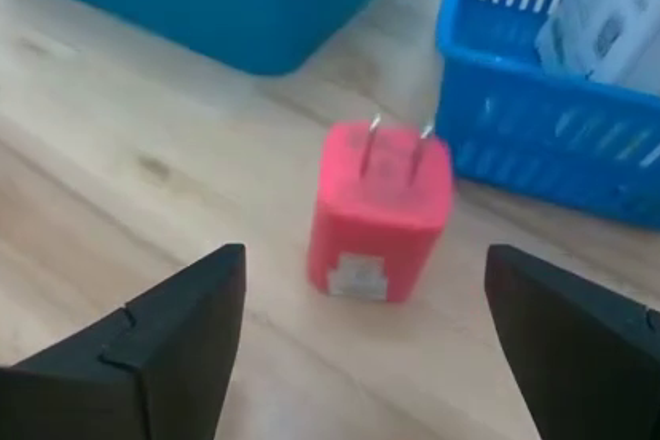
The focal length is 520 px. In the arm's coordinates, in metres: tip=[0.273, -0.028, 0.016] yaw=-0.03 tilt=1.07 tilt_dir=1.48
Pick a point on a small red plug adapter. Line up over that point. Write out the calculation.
Small red plug adapter: pixel (383, 209)
Going straight down, the gripper lands at: (339, 346)
Offset right in the picture ~ 0.006 m
Offset up in the picture ~ 0.019 m
Picture right, in the arm's axes = (cos(yaw), sin(yaw)) = (cos(-0.03), sin(-0.03)) = (1.000, -0.030)
Picture up, in the arm's axes = (-sin(yaw), cos(yaw)) = (0.030, 1.000)
Move = offset right * picture right + offset up * picture up = 0.006 * (1.000, -0.030) + 0.019 * (0.030, 1.000) = (0.007, 0.019) m
Target = tip + move = (0.273, -0.028) + (0.007, 0.019) = (0.280, -0.009) m
Distance to move = sqrt(0.007**2 + 0.019**2) = 0.02025 m
Lined up before the move (within 0.02 m)? 0.02025 >= 0.02, so no
